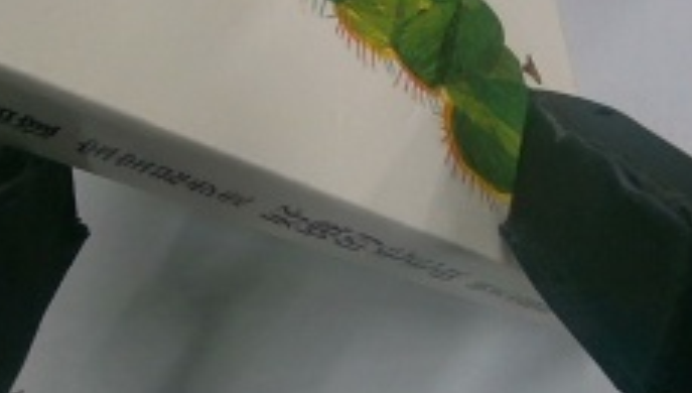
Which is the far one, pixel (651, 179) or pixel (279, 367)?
pixel (279, 367)
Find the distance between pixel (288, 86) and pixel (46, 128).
3.0 cm
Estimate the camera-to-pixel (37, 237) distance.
8.2 cm
